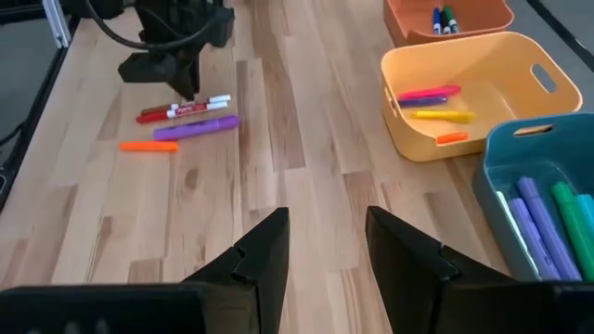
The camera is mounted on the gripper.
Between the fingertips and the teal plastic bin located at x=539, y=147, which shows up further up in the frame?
the teal plastic bin located at x=539, y=147
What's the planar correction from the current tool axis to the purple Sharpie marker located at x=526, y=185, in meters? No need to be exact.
right 0.25 / down 0.09
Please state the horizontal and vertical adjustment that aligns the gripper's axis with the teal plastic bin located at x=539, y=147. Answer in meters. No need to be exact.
right 0.27 / down 0.05
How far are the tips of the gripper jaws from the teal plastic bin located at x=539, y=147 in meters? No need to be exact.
0.37
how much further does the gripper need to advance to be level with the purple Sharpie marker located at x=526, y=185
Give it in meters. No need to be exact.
0.22
